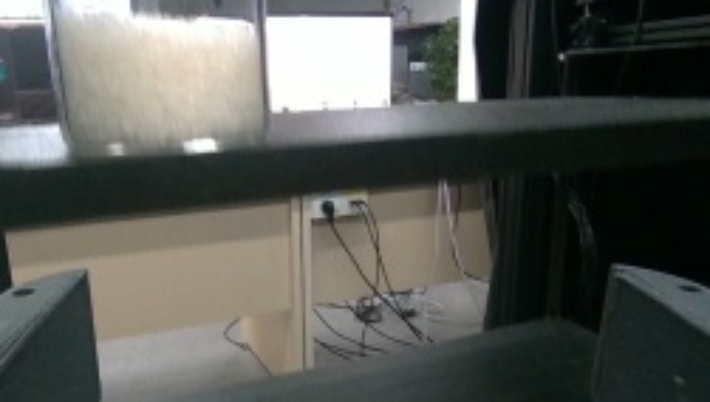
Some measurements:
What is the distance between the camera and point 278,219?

Point 278,219 is at a depth of 63.5 in.

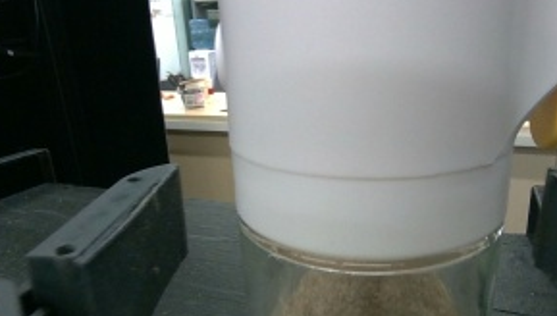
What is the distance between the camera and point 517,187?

Point 517,187 is at a depth of 50.9 in.

